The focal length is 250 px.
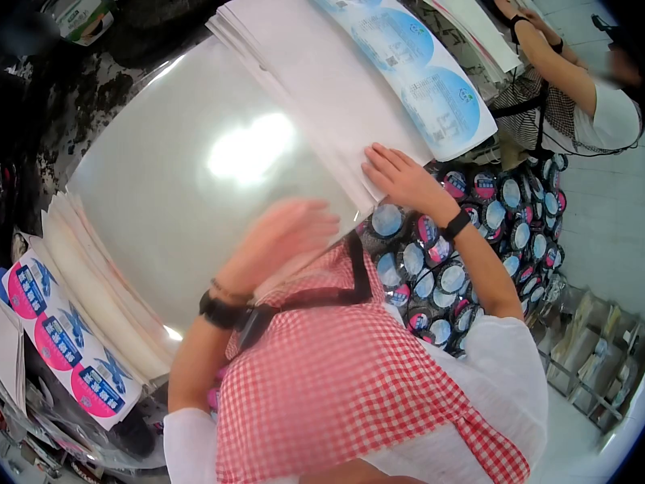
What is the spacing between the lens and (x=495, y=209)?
1086mm

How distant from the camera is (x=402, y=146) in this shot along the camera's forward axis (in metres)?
0.426

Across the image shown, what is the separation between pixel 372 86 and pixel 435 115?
12.4 centimetres

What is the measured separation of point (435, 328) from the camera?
1.314 m

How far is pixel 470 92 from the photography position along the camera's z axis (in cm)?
33.8

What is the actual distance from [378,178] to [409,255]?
78.7 cm

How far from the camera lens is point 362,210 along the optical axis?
42.1cm

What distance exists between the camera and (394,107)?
40.2 cm

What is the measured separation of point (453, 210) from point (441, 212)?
0.021 metres

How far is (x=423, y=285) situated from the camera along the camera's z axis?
1197 millimetres

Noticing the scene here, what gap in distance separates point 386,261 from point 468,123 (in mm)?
775

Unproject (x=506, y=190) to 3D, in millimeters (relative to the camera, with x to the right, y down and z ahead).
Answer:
(993, -278, 1048)

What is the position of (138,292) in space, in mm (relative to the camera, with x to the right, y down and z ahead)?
(-339, 93, 360)

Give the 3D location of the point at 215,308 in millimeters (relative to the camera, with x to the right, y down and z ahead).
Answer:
(-132, 83, 281)

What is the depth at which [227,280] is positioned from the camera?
28.5 centimetres

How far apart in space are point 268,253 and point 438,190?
0.282 meters

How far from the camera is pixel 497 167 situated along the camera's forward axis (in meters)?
1.075
